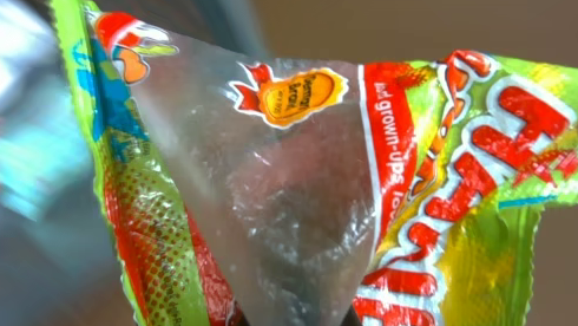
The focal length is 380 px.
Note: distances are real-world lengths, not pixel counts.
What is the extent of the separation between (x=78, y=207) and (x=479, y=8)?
518 millimetres

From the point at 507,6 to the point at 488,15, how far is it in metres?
0.022

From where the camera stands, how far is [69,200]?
1.313 feet

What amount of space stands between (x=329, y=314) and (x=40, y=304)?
42.3 centimetres

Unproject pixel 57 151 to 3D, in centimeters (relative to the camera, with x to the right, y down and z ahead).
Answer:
(-23.5, -1.1, 39.3)

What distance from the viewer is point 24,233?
37.2 cm

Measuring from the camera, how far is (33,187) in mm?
378

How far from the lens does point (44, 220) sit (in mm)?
385

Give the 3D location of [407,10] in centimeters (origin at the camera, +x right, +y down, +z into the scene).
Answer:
(15.8, -20.3, 50.4)

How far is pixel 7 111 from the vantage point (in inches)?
14.74

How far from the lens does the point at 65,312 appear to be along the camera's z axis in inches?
15.94

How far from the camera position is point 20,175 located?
372 mm

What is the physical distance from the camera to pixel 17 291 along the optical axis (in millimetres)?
377

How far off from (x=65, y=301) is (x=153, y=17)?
0.304m

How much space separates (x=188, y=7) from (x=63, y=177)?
214 mm

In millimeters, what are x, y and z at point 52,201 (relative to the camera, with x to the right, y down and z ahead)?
(-238, 39, 390)

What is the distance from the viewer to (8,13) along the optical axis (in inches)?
15.23
